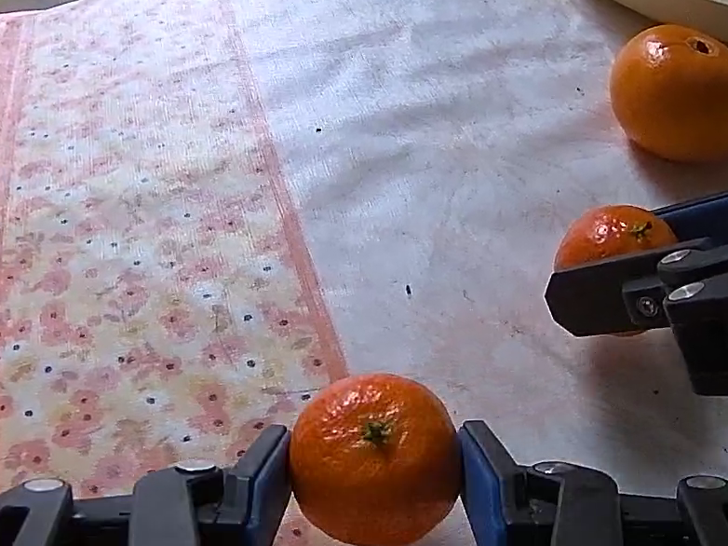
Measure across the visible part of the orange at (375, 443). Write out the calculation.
Actual span ≈ 3.5 cm
Edges: (375, 374), (375, 545)
Apparent span = 545 - 374 = 171 px
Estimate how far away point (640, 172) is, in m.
0.249
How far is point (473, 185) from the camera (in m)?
0.244
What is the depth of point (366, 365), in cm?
19.9
